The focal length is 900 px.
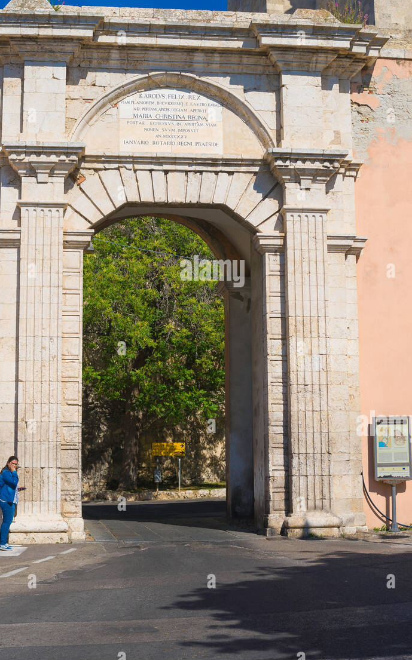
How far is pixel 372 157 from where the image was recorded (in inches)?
578

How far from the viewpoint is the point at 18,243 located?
524 inches

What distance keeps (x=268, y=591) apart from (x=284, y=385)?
18.5ft

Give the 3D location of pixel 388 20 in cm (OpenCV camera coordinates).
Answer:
(402, -683, 1956)

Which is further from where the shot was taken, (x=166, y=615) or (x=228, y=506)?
(x=228, y=506)

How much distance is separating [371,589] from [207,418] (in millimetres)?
20642

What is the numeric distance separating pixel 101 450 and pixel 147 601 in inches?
842

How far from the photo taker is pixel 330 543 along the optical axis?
12.4 m

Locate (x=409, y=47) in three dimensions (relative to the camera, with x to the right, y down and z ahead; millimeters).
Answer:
(3471, -4827, 15156)

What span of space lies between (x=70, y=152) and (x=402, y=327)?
234 inches

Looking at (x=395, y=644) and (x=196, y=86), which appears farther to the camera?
(x=196, y=86)

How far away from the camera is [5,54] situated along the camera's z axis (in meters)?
13.5

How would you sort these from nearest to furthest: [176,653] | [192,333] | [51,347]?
[176,653]
[51,347]
[192,333]

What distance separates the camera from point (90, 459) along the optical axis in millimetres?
28856

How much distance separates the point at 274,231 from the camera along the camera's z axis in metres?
13.9

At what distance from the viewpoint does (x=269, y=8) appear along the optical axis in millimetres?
22782

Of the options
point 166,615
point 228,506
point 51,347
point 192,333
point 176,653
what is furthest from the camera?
point 192,333

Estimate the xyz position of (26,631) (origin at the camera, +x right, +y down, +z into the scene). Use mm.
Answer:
(-1293, 2171, 6564)

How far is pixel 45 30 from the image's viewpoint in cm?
1319

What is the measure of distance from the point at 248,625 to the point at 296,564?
12.6ft

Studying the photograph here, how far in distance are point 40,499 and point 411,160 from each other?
8.05 m

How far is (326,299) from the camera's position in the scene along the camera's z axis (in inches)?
543

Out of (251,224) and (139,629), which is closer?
(139,629)
